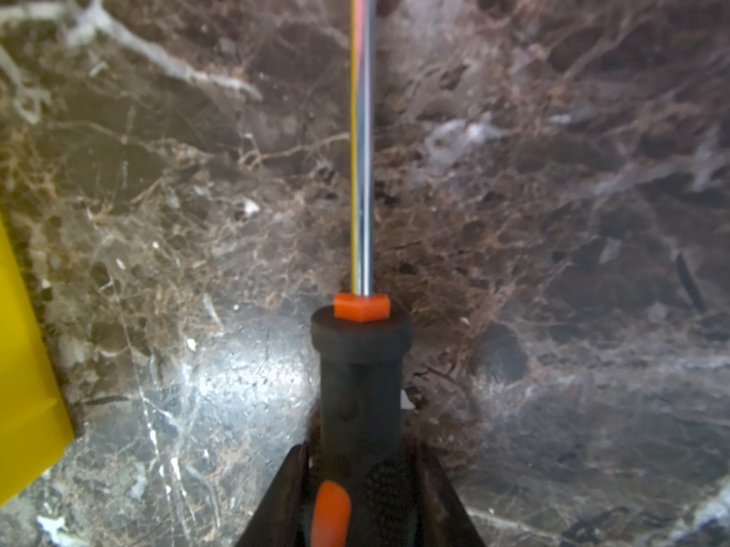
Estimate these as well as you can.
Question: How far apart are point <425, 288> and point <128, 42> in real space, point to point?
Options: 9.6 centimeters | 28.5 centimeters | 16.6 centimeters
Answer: 9.6 centimeters

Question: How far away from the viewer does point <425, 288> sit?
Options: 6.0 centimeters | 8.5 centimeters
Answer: 8.5 centimeters

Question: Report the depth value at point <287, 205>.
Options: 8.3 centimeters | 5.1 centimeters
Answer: 8.3 centimeters

